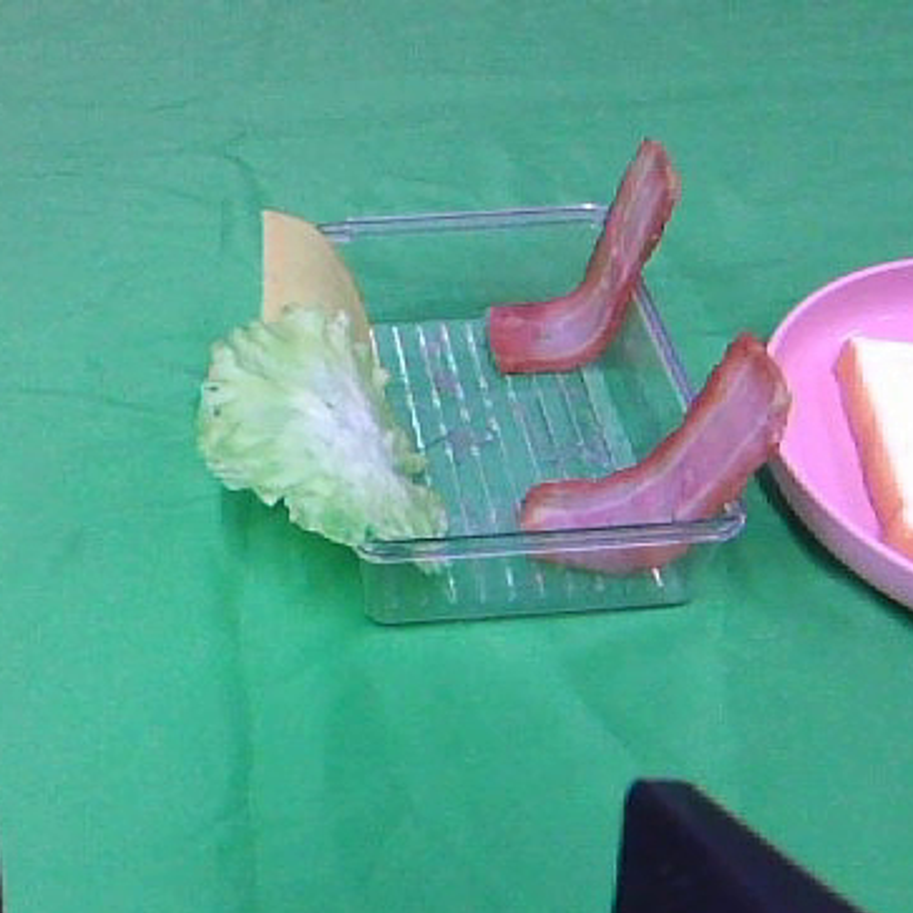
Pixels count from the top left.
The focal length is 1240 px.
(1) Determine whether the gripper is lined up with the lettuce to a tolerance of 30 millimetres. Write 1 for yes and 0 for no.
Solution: 0
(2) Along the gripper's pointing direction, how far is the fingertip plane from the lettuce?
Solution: That'd be 324 millimetres.
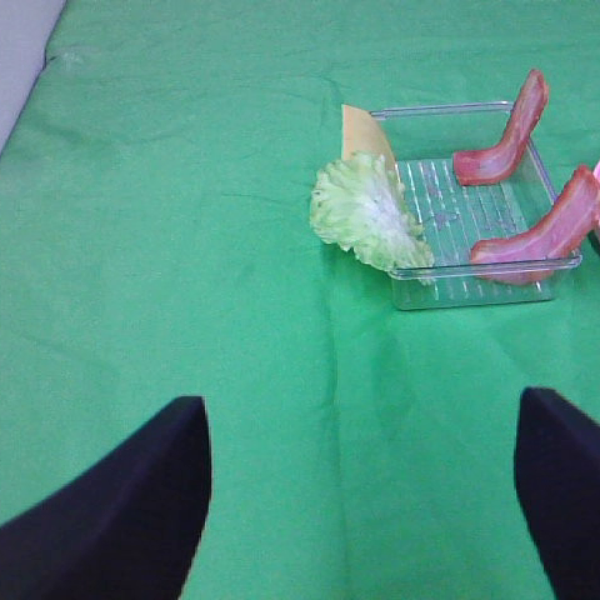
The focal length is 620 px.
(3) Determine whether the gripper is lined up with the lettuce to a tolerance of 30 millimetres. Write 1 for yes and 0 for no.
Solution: 0
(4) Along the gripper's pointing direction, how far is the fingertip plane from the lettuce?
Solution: That'd be 322 millimetres.
